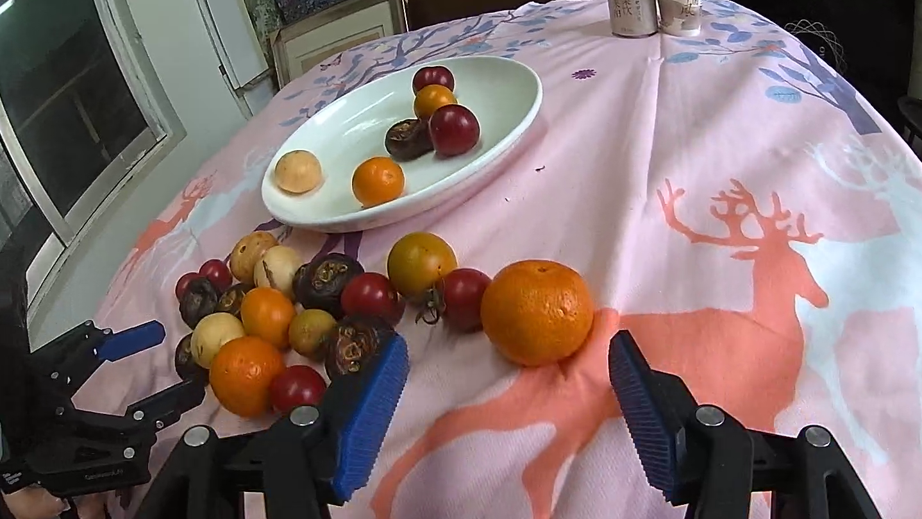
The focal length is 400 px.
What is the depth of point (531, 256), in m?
0.218
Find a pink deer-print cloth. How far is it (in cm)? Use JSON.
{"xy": [762, 312], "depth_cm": 15.4}
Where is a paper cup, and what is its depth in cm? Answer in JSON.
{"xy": [679, 1], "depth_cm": 39.4}
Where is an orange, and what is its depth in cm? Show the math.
Pixel: (538, 312)
Edge pixels: (484, 330), (590, 294)
Size in pixels = sqrt((590 - 484)^2 + (330 - 294)^2) = 112 px
Real size: about 4.6 cm
Distance from the camera = focal length * real size / size in pixels = 400 * 4.6 / 112 = 16.4 cm
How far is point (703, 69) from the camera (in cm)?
33.7
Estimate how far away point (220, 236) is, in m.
0.317
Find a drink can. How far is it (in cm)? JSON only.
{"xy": [630, 1], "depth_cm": 41.8}
